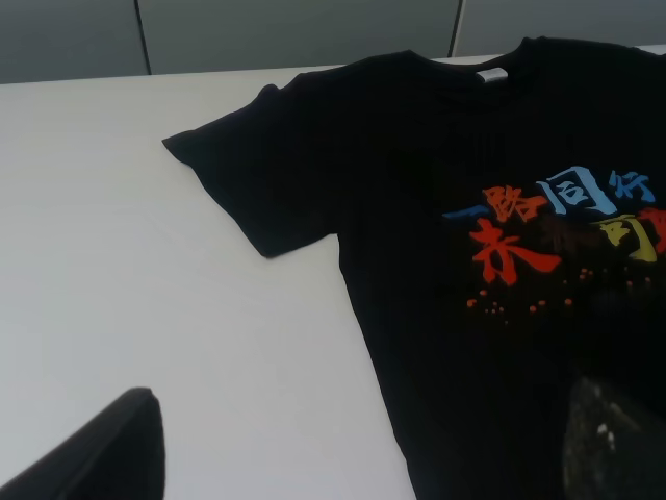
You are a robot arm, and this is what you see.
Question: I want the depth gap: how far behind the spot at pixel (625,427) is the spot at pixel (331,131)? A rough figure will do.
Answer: ~526 mm

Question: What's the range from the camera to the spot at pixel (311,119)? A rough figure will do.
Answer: ~635 mm

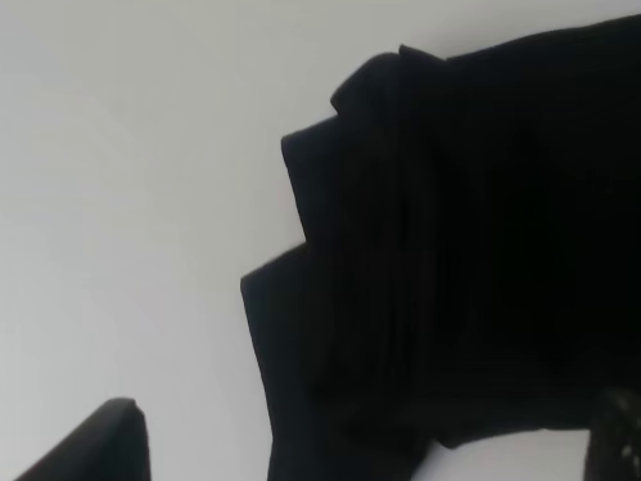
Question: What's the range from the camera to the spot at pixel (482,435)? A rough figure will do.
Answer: ~317 mm

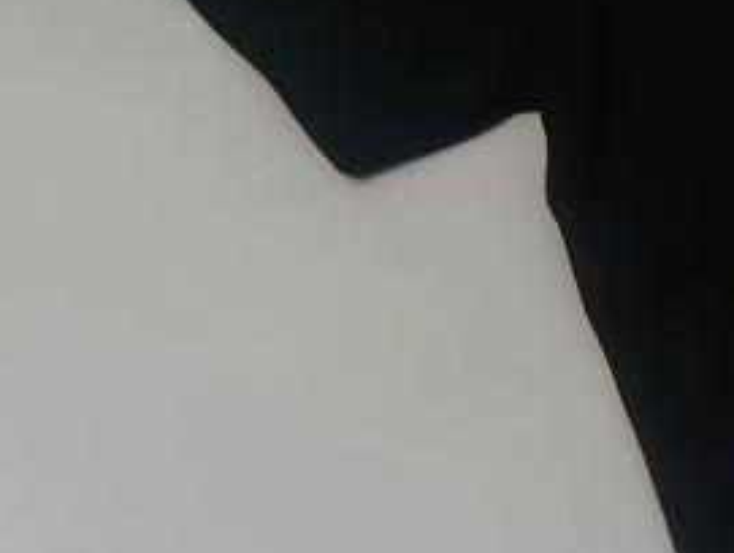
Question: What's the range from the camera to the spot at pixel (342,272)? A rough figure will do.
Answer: ~496 mm

